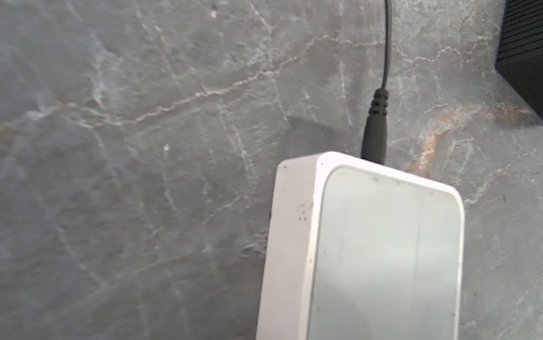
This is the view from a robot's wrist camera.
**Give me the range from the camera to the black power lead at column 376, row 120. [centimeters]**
About 12 cm.

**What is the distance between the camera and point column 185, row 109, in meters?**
Approximately 0.10 m.

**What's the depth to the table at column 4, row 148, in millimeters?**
The camera is 79 mm from the table at column 4, row 148.

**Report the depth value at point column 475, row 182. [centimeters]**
Its depth is about 17 cm.

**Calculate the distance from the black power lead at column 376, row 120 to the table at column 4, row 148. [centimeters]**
That's roughly 10 cm.

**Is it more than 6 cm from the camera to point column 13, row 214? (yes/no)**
Yes.

